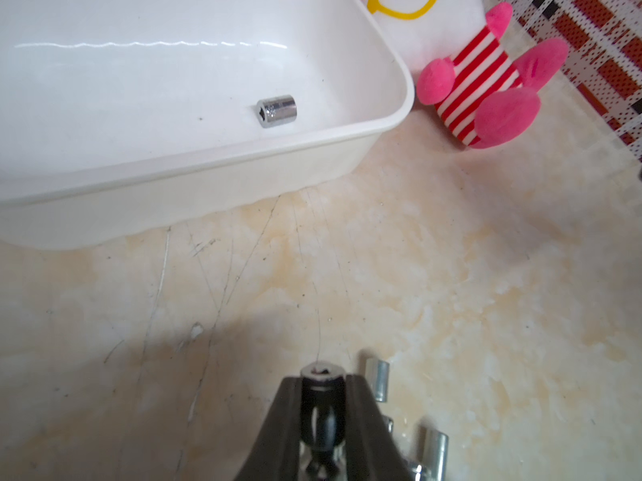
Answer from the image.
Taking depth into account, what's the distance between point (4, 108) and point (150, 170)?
roughly 5 inches
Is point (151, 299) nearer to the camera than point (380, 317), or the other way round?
point (151, 299)
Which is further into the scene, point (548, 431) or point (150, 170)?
point (548, 431)
